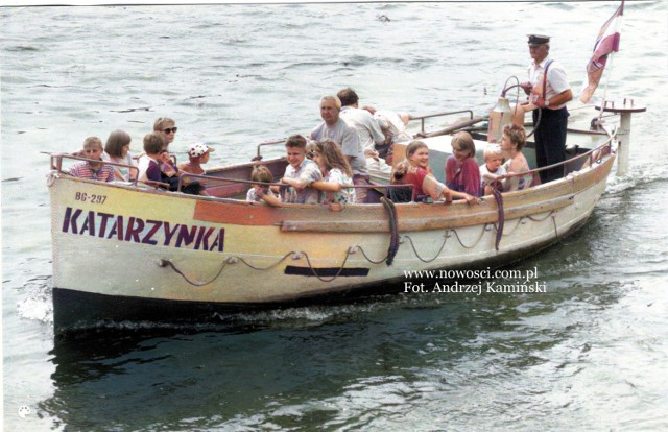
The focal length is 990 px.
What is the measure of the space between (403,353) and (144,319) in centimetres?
268

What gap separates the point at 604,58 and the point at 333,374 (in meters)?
6.91

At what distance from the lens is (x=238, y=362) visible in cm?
980

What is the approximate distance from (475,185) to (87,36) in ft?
52.9

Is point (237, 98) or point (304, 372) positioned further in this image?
point (237, 98)

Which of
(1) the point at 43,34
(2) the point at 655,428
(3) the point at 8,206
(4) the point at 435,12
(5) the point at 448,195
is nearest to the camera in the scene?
(2) the point at 655,428

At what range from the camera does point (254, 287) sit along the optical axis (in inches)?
404

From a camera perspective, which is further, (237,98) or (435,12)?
(435,12)

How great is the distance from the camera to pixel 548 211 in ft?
40.8

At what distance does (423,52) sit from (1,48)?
10.3 meters

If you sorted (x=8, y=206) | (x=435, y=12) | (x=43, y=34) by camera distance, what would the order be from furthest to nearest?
1. (x=435, y=12)
2. (x=43, y=34)
3. (x=8, y=206)

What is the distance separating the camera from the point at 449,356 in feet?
33.3

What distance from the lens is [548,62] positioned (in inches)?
490

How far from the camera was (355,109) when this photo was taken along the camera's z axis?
12.4 metres

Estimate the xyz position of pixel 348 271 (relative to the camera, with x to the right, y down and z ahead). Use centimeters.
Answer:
(15, 61, 1070)

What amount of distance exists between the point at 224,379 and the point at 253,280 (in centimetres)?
118

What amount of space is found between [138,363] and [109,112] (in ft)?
36.4

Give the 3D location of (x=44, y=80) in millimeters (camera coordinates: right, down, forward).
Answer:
(-6329, -2954, 21578)

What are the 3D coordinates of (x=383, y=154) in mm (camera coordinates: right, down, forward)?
(660, -813, 13148)

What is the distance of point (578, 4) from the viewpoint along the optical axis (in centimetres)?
3036

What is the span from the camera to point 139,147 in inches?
701

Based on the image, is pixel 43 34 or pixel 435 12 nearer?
pixel 43 34

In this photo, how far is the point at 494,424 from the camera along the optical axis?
8773mm
